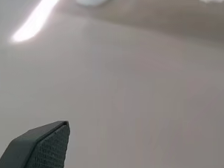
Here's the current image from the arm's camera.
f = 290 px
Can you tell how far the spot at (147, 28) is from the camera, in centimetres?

42.5

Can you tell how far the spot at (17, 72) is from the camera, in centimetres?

29.9

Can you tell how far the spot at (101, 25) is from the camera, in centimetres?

42.4

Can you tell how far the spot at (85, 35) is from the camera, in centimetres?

39.2

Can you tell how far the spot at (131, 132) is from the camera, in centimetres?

22.4

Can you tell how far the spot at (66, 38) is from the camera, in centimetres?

37.9

